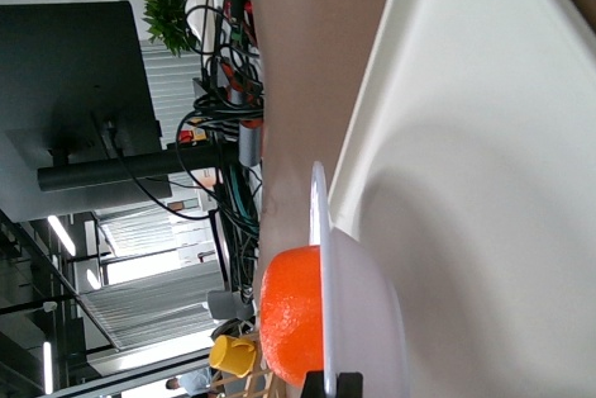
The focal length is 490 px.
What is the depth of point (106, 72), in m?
0.730
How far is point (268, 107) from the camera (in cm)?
55.4
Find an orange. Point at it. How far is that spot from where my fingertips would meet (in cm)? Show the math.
Where the fingertips would meet: at (335, 397), depth ≈ 16.4 cm
Orange: at (290, 287), depth ≈ 21.5 cm
Forward = object depth - fingertip depth = 21.5 - 16.4 = 5.1 cm
Right of the fingertips ≈ -2.3 cm
Down from the fingertips ≈ -3.0 cm
Straight-line distance = √(forward² + right² + down²) = √(5.1² + (-2.3)² + (-3.0)²) = 6.3 cm
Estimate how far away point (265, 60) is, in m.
0.507
